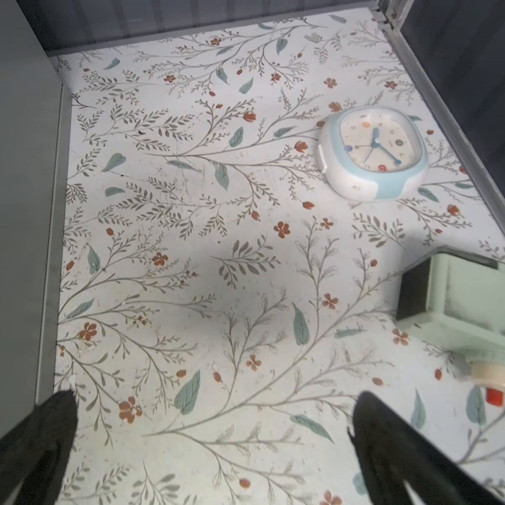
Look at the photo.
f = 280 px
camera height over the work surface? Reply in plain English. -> It's 26.3 cm up.
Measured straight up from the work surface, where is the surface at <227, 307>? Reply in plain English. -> It's 0.0 cm up.
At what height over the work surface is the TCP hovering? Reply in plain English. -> I'd estimate 15.7 cm.
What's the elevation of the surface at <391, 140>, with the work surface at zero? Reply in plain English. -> Its height is 2.8 cm.
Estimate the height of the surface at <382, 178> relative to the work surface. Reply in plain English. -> It's 3.7 cm up.
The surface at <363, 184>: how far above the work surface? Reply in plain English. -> It's 3.1 cm up.
